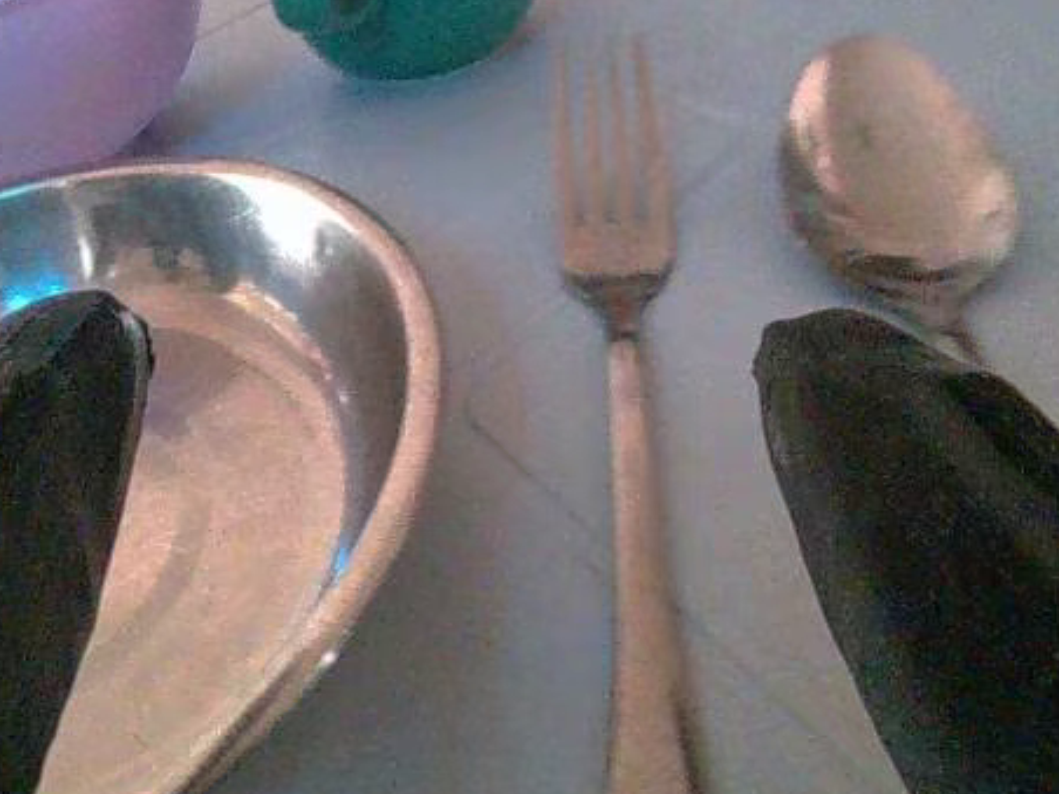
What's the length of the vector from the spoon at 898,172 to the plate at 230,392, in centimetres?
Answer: 12.7 cm.
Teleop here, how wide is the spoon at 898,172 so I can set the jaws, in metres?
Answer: 0.048 m.
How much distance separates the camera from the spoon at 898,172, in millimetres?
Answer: 168 mm.
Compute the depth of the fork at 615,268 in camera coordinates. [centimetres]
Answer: 18.2 cm.
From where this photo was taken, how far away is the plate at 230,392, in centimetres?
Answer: 17.4 cm.
